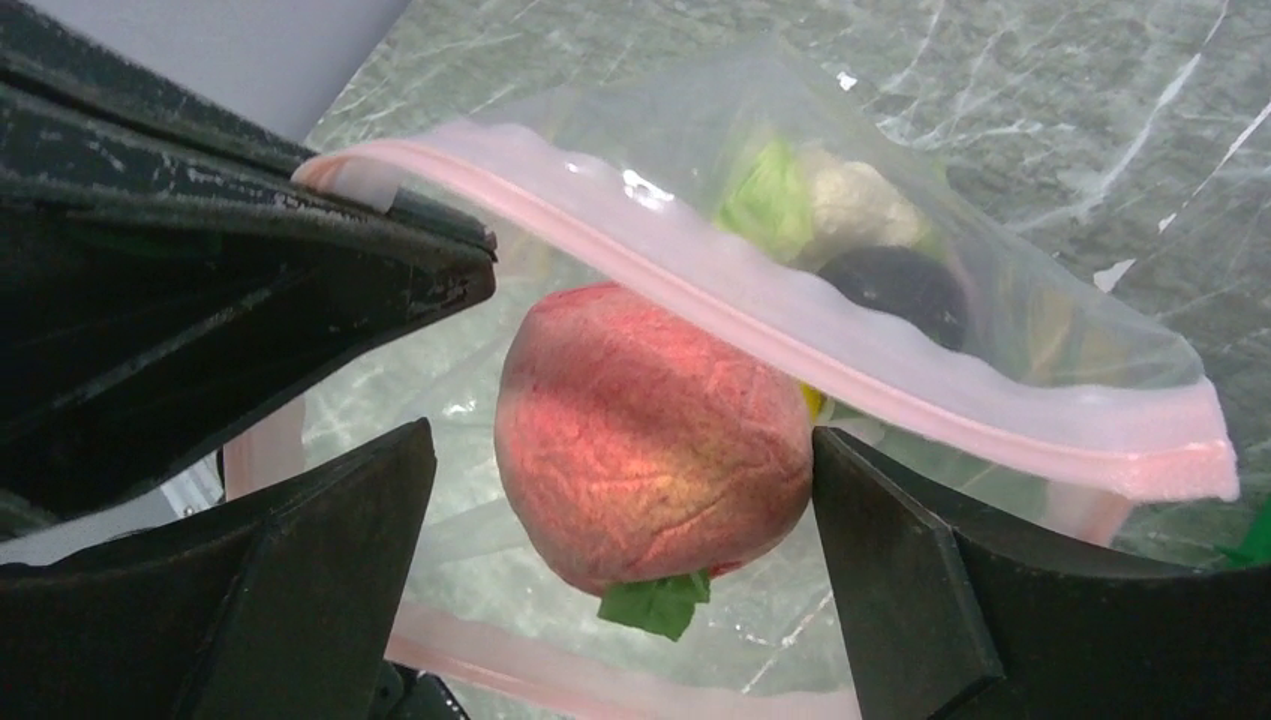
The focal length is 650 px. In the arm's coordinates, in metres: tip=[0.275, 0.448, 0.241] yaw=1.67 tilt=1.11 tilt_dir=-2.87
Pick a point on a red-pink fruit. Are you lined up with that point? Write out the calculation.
Red-pink fruit: at (655, 428)
Where the gripper would land, going straight down: (622, 438)
Error right in the image ≈ 0.017 m
Error up in the image ≈ -0.002 m
Image right, in the arm's axes = (cos(yaw), sin(yaw)) = (cos(1.67), sin(1.67)) = (-0.099, 0.995)
Image up, in the arm's axes = (-sin(yaw), cos(yaw)) = (-0.995, -0.099)
Move = error right * image right + error up * image up = 0.017 * (-0.099, 0.995) + (-0.002) * (-0.995, -0.099) = (0.000, 0.017) m
Target = tip + move = (0.275, 0.448) + (0.000, 0.017) = (0.275, 0.465) m
Distance to move = sqrt(0.000^2 + 0.017^2) = 0.017 m
Lined up (within 0.02 m)? 0.017 < 0.02, so yes
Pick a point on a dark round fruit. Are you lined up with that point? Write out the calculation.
Dark round fruit: at (889, 278)
Where the gripper would land, going straight down: (622, 438)
Error right in the image ≈ 0.068 m
Error up in the image ≈ 0.103 m
Image right, in the arm's axes = (cos(yaw), sin(yaw)) = (cos(1.67), sin(1.67)) = (-0.099, 0.995)
Image up, in the arm's axes = (-sin(yaw), cos(yaw)) = (-0.995, -0.099)
Move = error right * image right + error up * image up = 0.068 * (-0.099, 0.995) + 0.103 * (-0.995, -0.099) = (-0.109, 0.057) m
Target = tip + move = (0.275, 0.448) + (-0.109, 0.057) = (0.166, 0.505) m
Distance to move = sqrt((-0.109)^2 + 0.057^2) = 0.123 m
Lined up (within 0.02 m)? 0.123 >= 0.02, so no
